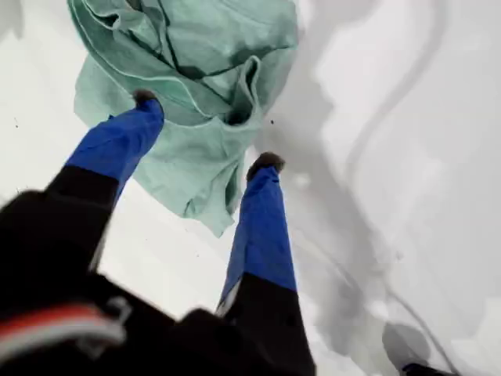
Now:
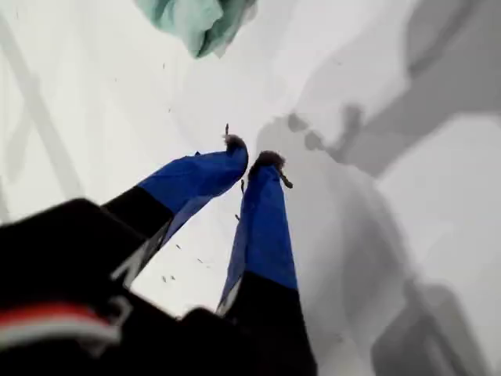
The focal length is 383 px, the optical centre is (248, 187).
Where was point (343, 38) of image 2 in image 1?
[293, 195]
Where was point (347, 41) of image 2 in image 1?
[296, 196]
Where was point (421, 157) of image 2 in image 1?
[348, 237]
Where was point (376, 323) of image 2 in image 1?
[361, 318]
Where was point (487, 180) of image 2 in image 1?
[377, 239]
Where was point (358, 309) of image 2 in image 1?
[351, 314]
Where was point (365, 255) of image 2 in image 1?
[343, 287]
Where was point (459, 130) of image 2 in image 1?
[358, 222]
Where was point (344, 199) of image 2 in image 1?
[323, 265]
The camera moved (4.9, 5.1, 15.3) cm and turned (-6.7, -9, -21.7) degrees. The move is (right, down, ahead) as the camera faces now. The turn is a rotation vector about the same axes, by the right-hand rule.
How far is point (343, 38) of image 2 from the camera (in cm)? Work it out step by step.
Match in image 1: (293, 195)
Lens distortion: small
With the camera's turn undone = (293, 195) rotated by (6.7, 9, 21.7) degrees = (357, 179)
Parallax in y = 179 − 38 = 141 px
Pixels from centre = 179 − 187 = -8 px
Depth = (focal length × move down − pixels from centre × move ahead) ÷ parallax = (383 × 5.1 − (-8) × 15.3) ÷ 141 = (1953.3 − (-122.4)) ÷ 141 = 2075.7 ÷ 141 = 14.7 cm
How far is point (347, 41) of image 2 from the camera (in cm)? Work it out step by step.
Match in image 1: (296, 196)
Lens distortion: small
With the camera's turn undone = (296, 196) rotated by (6.7, 9, 21.7) degrees = (359, 181)
Parallax in y = 181 − 41 = 140 px
Pixels from centre = 181 − 187 = -6 px
Depth = (focal length × move down − pixels from centre × move ahead) ÷ parallax = (383 × 5.1 − (-6) × 15.3) ÷ 140 = (1953.3 − (-91.8)) ÷ 140 = 2045.1 ÷ 140 = 14.6 cm
